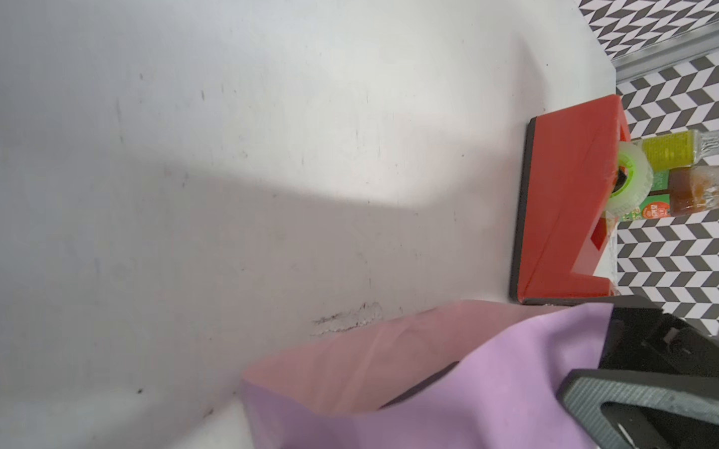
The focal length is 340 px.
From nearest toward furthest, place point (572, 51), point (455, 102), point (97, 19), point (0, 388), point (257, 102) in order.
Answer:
1. point (0, 388)
2. point (97, 19)
3. point (257, 102)
4. point (455, 102)
5. point (572, 51)

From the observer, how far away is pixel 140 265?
102 millimetres

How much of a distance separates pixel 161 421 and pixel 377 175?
131 millimetres

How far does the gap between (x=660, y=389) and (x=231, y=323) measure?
15.5cm

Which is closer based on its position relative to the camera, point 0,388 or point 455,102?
point 0,388

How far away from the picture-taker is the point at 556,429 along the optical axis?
11.6 cm

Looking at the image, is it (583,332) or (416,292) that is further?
(416,292)

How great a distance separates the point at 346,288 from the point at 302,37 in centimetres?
10.1

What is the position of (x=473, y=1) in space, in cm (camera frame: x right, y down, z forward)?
(8.6, -15.3, 26.9)

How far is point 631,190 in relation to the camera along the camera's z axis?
24.4 centimetres

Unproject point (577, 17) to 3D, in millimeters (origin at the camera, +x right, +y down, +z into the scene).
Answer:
(290, -254, 466)

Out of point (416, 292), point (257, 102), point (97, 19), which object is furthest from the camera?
point (416, 292)

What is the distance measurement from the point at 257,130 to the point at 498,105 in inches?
9.02

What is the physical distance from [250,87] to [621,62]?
0.712 metres

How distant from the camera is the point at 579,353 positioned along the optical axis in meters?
0.135

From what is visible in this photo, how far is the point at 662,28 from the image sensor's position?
20.75 inches

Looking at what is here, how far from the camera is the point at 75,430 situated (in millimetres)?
87

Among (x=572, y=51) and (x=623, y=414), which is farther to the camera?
(x=572, y=51)

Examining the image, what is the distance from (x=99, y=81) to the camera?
0.103m

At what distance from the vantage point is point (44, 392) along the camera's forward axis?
8.5 cm

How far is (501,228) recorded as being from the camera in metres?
0.278

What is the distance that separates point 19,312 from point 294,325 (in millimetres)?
77

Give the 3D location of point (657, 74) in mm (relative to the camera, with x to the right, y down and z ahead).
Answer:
(525, -247, 597)
